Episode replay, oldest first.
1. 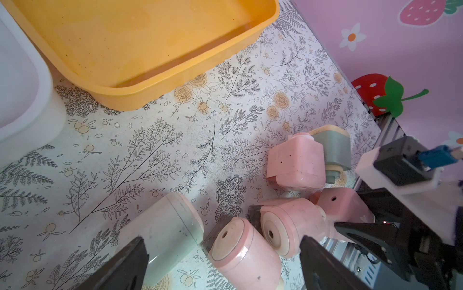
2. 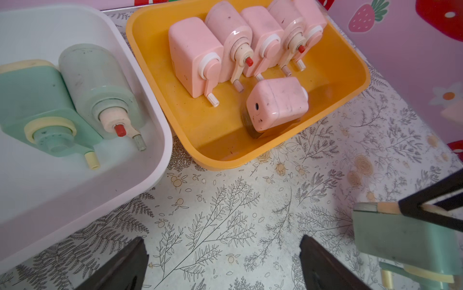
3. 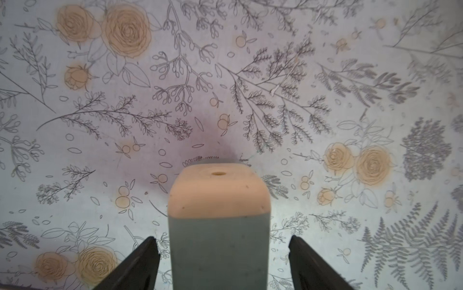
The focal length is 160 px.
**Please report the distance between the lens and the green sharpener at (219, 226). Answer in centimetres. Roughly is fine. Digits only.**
8

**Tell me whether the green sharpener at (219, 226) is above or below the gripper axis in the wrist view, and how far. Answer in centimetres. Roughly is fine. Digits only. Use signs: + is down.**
-2

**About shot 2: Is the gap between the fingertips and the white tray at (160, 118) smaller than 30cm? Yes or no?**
Yes

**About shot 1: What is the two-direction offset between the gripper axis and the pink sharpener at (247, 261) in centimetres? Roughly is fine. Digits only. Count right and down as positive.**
(+2, +7)

